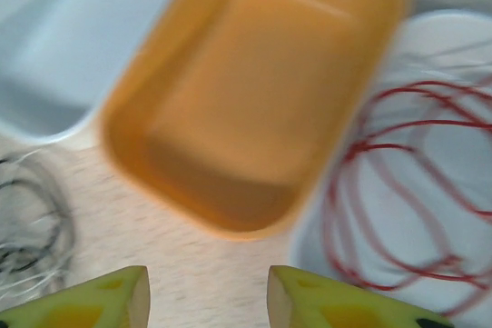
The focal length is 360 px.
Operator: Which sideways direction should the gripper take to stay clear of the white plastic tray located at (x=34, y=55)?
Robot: right
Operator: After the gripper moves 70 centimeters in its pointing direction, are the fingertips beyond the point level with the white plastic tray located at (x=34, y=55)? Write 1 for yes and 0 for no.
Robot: 1
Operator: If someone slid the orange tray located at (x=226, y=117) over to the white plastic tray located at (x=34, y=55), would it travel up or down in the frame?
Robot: up
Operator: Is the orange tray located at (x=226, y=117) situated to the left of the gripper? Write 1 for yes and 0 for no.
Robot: 0
